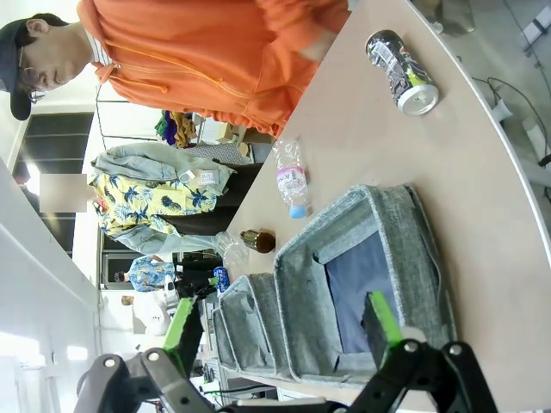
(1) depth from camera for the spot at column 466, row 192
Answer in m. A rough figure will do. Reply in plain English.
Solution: The camera is separated from the spot at column 466, row 192 by 0.28 m.
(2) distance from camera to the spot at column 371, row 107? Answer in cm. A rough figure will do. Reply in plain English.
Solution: The depth of the spot at column 371, row 107 is 42 cm.
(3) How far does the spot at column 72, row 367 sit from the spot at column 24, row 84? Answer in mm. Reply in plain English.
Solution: Measured in 3D, the distance from the spot at column 24, row 84 to the spot at column 72, row 367 is 4445 mm.
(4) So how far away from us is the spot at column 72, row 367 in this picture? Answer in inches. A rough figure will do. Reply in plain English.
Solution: The camera is separated from the spot at column 72, row 367 by 131 in.
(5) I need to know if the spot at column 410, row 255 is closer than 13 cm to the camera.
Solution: Nope.
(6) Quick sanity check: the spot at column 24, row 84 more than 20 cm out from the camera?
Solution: Yep.
